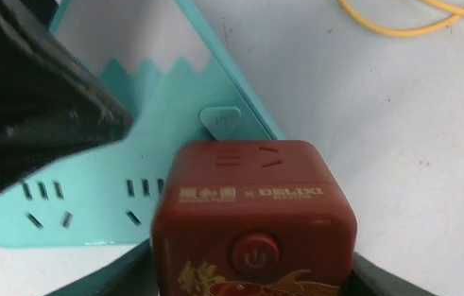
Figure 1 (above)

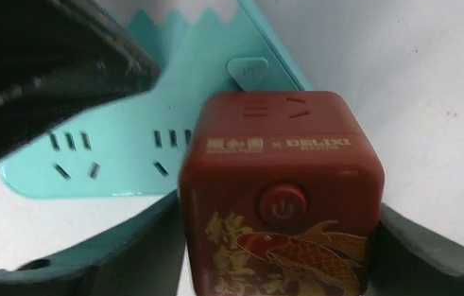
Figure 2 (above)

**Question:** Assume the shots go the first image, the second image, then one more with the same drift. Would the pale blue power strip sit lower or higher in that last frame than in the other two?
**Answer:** higher

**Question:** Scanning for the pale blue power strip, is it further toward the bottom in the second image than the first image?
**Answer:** no

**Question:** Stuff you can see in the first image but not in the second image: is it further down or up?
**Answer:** up

